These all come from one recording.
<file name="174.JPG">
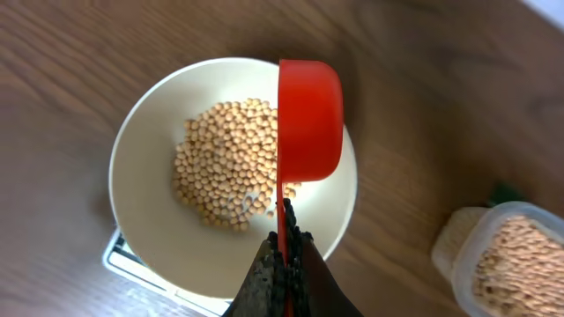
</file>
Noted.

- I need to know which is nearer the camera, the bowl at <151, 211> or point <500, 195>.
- The bowl at <151, 211>.
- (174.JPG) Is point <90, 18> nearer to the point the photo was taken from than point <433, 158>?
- Yes.
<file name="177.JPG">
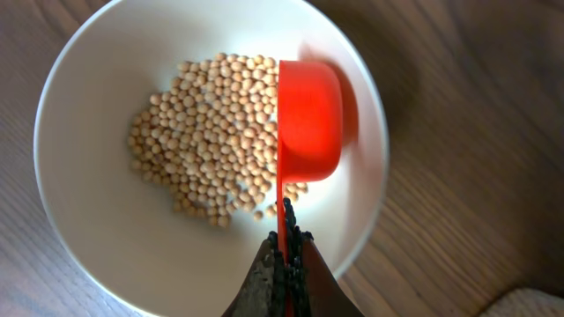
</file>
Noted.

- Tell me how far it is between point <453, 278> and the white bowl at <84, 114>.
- 29.0 centimeters.
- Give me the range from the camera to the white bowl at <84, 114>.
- 14.5 centimeters.
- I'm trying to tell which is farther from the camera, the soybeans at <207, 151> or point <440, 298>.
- Point <440, 298>.
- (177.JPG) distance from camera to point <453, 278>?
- 23.8 centimeters.
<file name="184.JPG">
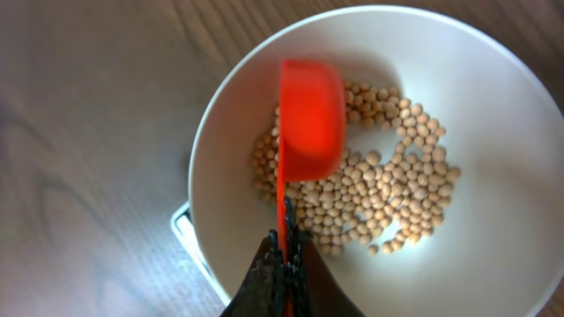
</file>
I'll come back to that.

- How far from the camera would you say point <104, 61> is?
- 27.3 centimeters.
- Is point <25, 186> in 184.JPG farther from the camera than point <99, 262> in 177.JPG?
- Yes.
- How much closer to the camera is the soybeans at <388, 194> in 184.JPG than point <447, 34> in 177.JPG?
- 4.4 centimeters.
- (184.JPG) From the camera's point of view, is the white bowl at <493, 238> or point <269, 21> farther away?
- Point <269, 21>.
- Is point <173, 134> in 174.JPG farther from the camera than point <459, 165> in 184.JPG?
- Yes.
